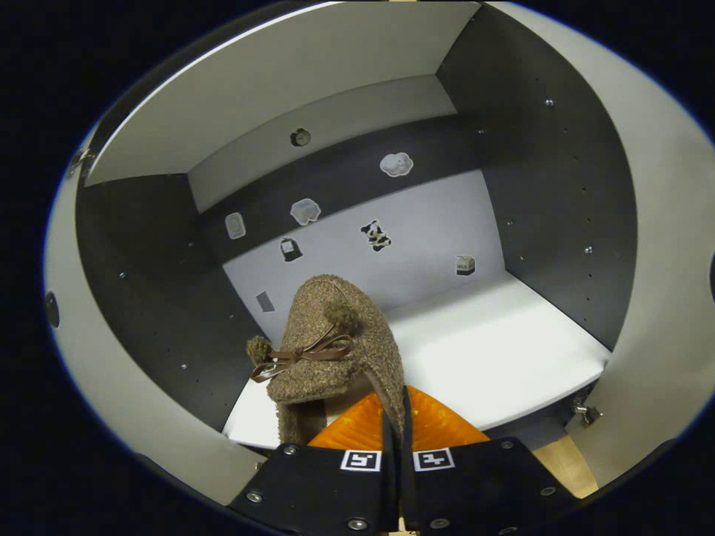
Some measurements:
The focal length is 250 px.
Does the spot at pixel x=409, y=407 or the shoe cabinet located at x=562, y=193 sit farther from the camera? the shoe cabinet located at x=562, y=193
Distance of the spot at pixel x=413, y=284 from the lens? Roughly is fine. approx. 403 mm
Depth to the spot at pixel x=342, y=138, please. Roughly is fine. approx. 323 mm
